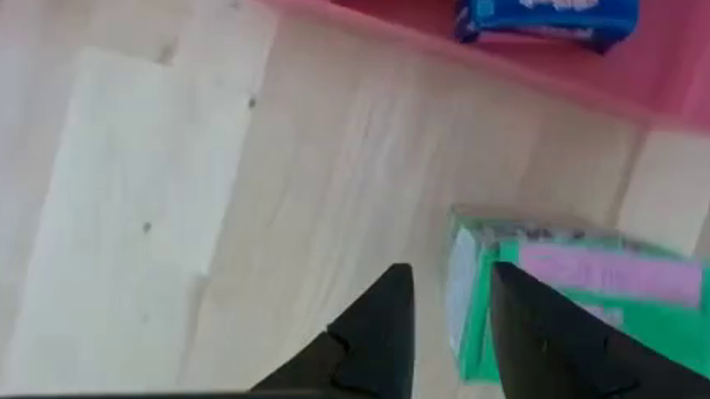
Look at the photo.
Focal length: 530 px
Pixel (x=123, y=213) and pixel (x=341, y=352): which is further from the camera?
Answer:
Pixel (x=123, y=213)
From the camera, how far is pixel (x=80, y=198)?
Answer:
28.4 centimetres
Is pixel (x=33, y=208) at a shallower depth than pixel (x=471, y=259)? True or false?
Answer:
False
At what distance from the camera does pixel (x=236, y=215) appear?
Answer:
27.6 centimetres
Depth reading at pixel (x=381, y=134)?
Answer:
26.5 centimetres
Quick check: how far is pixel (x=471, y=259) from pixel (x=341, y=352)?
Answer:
10.5 centimetres
